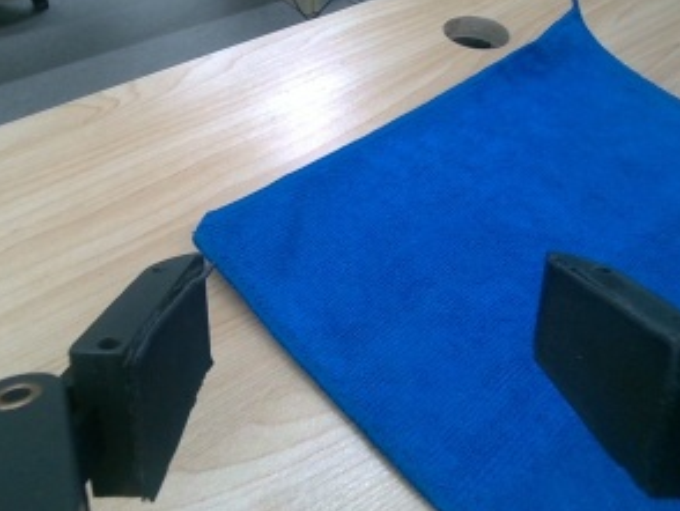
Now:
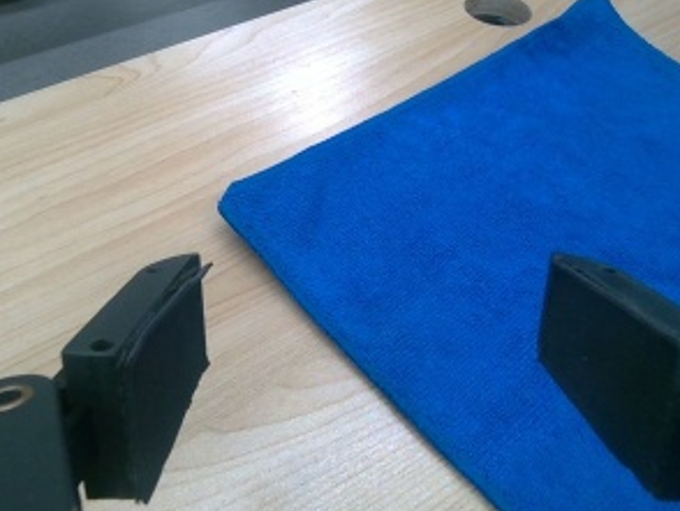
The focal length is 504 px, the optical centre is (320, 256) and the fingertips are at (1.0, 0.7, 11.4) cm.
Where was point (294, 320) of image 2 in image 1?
[269, 352]
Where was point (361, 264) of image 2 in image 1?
[338, 294]
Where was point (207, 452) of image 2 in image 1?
[178, 493]
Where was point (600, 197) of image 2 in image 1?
[578, 221]
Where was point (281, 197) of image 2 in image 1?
[256, 227]
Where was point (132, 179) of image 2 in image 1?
[108, 210]
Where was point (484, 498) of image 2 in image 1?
out of view
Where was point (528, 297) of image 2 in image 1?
[505, 325]
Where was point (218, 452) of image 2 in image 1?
[189, 493]
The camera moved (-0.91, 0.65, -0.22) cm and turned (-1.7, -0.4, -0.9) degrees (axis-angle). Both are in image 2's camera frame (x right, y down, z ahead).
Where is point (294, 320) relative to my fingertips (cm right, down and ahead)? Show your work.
Match in image 1: (269, 352)
Lens distortion: small
With the camera's turn undone = (269, 352) rotated by (1.7, 0.4, 0.9) degrees = (271, 336)
Shift in x = 271 - 294 = -23 px
Pixels from centre = 271 - 320 = -49 px
Depth = (focal length × move right - pixels from centre × move ahead) / shift = (504 × (-0.91) - (-49) × (-0.22)) / (-23) = (-458.64 - 10.78) / (-23) = -469.42 / (-23) = 20.4 cm
Right of the camera = (x - centre x) × depth / focal length = (294 - 320) × 20.4 / 504 = -1.1 cm
Down from the camera = (y - centre y) × depth / focal length = (320 - 256) × 20.4 / 504 = 2.6 cm
From the fingertips = (right, down, depth) - fingertips = (-1.1, 2.6, 20.4) - (1.0, 0.7, 11.4) = (-2.1, 1.9, 9.0) cm
Would closing now pinch that exact spot? no
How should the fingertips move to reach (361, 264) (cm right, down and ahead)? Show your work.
Match in image 1: (338, 294)
Lens distortion: small
With the camera's turn undone = (338, 294) rotated by (1.7, 0.4, 0.9) degrees = (341, 279)
Shift in x = 341 - 361 = -20 px
Pixels from centre = 341 - 320 = 21 px
Depth = (focal length × move right - pixels from centre × move ahead) / shift = (504 × (-0.91) - 21 × (-0.22)) / (-20) = (-458.64 - (-4.62)) / (-20) = -454.02 / (-20) = 22.7 cm
Right of the camera = (x - centre x) × depth / focal length = (361 - 320) × 22.7 / 504 = 1.8 cm
Down from the camera = (y - centre y) × depth / focal length = (264 - 256) × 22.7 / 504 = 0.4 cm
From the fingertips = (right, down, depth) - fingertips = (1.8, 0.4, 22.7) - (1.0, 0.7, 11.4) = (0.8, -0.3, 11.3) cm
Would closing now pinch that exact spot? no
